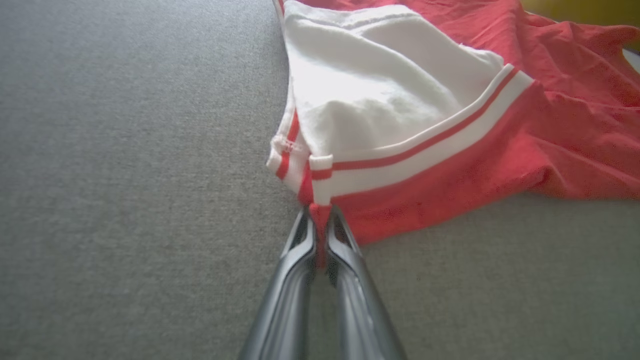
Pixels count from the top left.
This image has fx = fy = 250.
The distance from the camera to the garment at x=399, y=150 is 0.101 m.
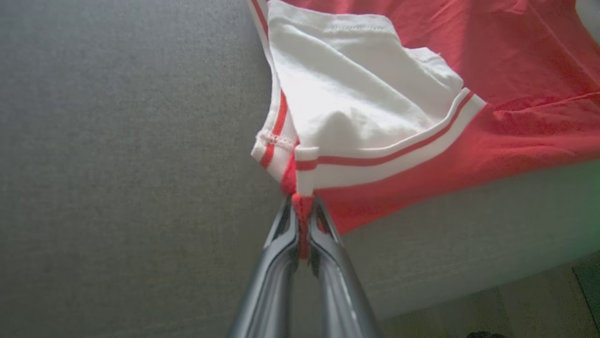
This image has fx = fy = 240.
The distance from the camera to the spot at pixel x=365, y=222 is 0.148 m.
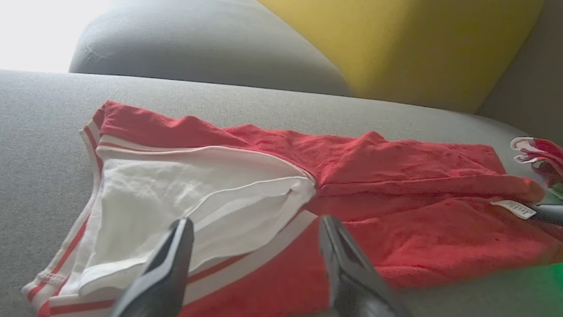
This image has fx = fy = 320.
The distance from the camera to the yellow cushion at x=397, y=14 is 0.646 m.
